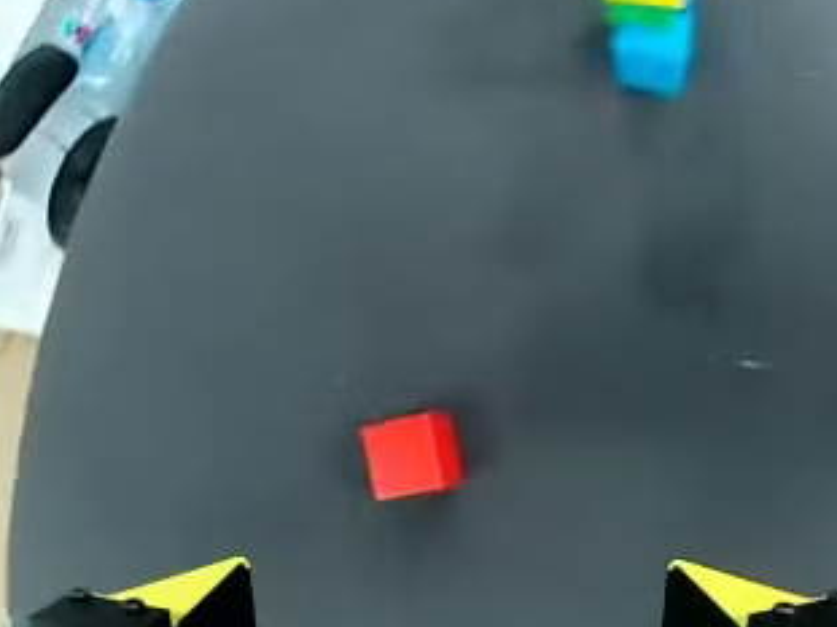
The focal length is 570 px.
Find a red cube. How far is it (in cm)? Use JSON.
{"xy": [410, 458], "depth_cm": 21.9}
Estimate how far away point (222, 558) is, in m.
0.28
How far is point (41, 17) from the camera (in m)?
1.11
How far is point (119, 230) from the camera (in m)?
0.33
